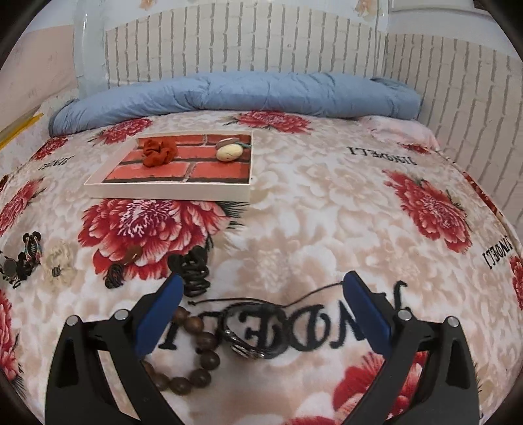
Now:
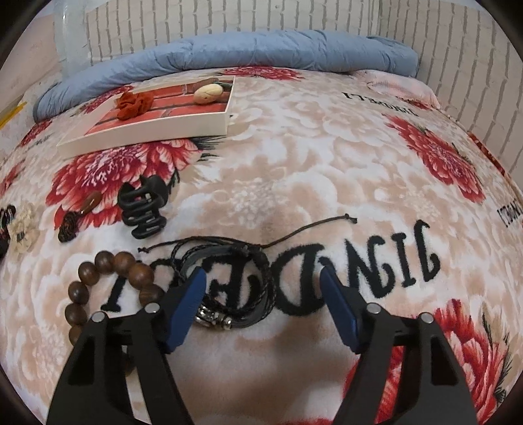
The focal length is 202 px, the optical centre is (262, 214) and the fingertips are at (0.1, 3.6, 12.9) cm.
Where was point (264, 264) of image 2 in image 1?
[283, 318]
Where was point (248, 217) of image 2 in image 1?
[271, 283]
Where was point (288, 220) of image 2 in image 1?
[299, 287]
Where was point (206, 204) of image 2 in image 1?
[238, 270]
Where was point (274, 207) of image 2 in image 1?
[290, 277]
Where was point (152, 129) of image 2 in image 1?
[183, 191]
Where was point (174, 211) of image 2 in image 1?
[213, 274]
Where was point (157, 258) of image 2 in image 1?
[203, 310]
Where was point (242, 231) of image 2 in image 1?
[267, 294]
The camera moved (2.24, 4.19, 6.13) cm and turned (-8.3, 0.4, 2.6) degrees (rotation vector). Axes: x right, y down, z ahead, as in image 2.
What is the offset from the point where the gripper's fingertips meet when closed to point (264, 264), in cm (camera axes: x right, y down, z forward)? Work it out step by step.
Same point in image 1: (283, 318)
Lens distortion: too large to triangulate
Estimated depth: about 13.0 cm
Right of the camera = (x - centre x) * depth / focal length = (264 - 262) * 13.0 / 202 = 0.1 cm
Down from the camera = (y - centre y) * depth / focal length = (264 - 214) * 13.0 / 202 = 3.2 cm
From the fingertips = (right, down, depth) - fingertips = (0.1, 3.2, 13.0) - (0.1, 3.6, 12.9) = (0.0, -0.4, 0.1) cm
If I closed now, would that point be between the fingertips? yes
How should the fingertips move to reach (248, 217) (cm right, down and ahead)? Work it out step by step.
Same point in image 1: (271, 283)
Lens distortion: too large to triangulate
Estimated depth: about 16.3 cm
Right of the camera = (x - centre x) * depth / focal length = (248 - 262) * 16.3 / 202 = -1.1 cm
Down from the camera = (y - centre y) * depth / focal length = (217 - 214) * 16.3 / 202 = 0.2 cm
From the fingertips = (right, down, depth) - fingertips = (-1.1, 0.2, 16.3) - (0.1, 3.6, 12.9) = (-1.2, -3.4, 3.4) cm
If I closed now, would that point be between the fingertips? no
